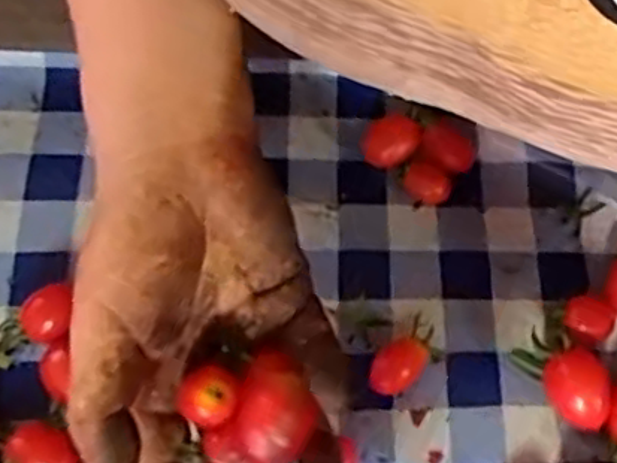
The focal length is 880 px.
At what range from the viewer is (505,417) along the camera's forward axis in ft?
1.30

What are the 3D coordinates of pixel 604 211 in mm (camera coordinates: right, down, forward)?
(150, -9, 434)

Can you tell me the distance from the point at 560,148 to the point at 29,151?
277mm

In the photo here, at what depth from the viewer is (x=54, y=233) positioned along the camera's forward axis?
433mm

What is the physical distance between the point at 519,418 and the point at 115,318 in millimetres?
190

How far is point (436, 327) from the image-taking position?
40.9 cm

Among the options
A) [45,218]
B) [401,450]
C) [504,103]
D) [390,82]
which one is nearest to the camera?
[504,103]

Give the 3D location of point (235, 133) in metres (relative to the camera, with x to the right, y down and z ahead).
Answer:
(-0.027, -0.037, 0.334)

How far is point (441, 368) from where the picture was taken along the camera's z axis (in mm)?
403

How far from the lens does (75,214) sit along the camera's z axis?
43.5cm

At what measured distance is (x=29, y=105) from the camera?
45.7 cm

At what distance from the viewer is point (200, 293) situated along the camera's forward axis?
0.34m

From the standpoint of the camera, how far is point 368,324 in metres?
0.41

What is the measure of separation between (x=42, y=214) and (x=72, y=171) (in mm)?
24

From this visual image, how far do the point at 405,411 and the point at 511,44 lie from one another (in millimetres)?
205

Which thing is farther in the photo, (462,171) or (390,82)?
(462,171)

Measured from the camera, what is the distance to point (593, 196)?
43.6cm

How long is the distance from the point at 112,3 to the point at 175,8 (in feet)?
0.08

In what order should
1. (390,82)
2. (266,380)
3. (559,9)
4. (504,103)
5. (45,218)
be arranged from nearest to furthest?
(559,9) → (504,103) → (390,82) → (266,380) → (45,218)

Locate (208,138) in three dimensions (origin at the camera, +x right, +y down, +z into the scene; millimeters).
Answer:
(-36, -34, 326)

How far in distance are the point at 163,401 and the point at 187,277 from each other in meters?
0.05

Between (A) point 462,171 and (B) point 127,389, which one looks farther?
(A) point 462,171

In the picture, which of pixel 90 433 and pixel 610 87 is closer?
pixel 610 87
